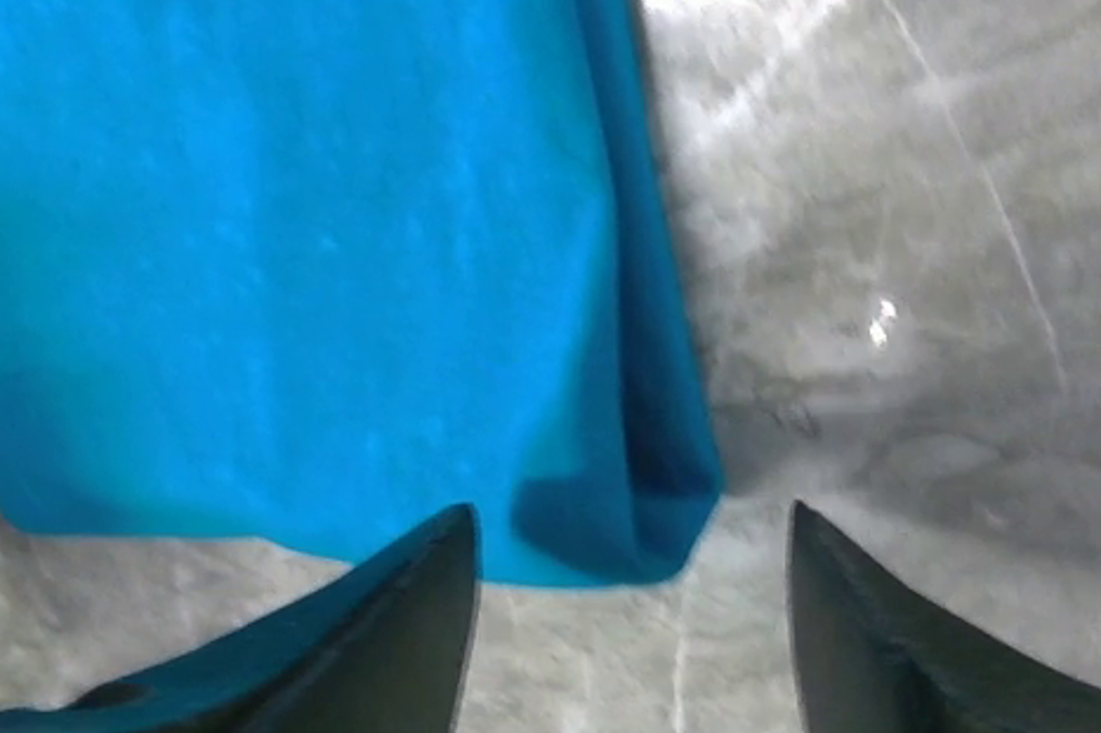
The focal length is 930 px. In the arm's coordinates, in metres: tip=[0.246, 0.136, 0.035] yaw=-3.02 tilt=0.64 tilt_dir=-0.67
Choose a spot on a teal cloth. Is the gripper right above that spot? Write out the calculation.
Teal cloth: pixel (279, 243)
Where the gripper would land: (671, 489)
Error right in the image ≈ -0.079 m
Error up in the image ≈ 0.036 m
Image right, in the arm's axes = (cos(yaw), sin(yaw)) = (cos(-3.02), sin(-3.02)) = (-0.993, -0.121)
Image up, in the arm's axes = (-sin(yaw), cos(yaw)) = (0.121, -0.993)
Move = error right * image right + error up * image up = -0.079 * (-0.993, -0.121) + 0.036 * (0.121, -0.993) = (0.083, -0.026) m
New position = tip + move = (0.246, 0.136) + (0.083, -0.026) = (0.329, 0.110) m
Distance to move = sqrt(0.083^2 + (-0.026)^2) = 0.087 m
Lined up (within 0.02 m)? 0.087 >= 0.02, so no
